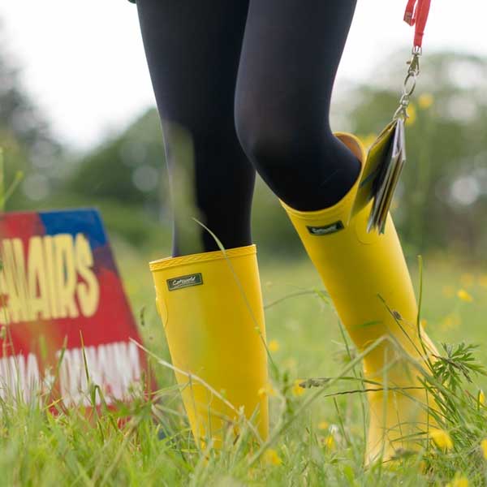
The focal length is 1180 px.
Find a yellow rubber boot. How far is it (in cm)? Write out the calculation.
Position in the image: (368, 314)
Edges: (337, 134), (410, 448)
Apparent size = √((410 - 337)² + (448 - 134)²) = 322 px
Physical size ≈ 40.1 cm
Distance = focal length × physical size / apparent size = 1180 × 40.1 / 322 = 147.0 cm
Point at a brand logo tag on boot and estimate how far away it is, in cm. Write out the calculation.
Position in the image: (325, 229)
Edges: (308, 231), (342, 226)
Apparent size = √((342 - 308)² + (231 - 226)²) = 34 px
Physical size ≈ 4.2 cm
Distance = focal length × physical size / apparent size = 1180 × 4.2 / 34 = 145.8 cm
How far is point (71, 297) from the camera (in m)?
1.92
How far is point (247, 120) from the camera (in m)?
1.33
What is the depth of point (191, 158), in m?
1.46
